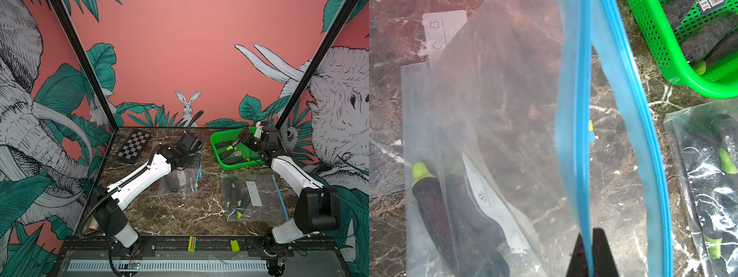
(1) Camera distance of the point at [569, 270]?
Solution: About 8 cm
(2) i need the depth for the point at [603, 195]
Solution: About 31 cm
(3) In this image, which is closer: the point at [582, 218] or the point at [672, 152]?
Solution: The point at [582, 218]
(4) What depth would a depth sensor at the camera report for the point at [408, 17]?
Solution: About 31 cm
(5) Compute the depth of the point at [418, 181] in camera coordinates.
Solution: About 31 cm
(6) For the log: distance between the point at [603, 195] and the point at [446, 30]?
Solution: About 29 cm
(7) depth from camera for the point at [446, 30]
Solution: About 31 cm
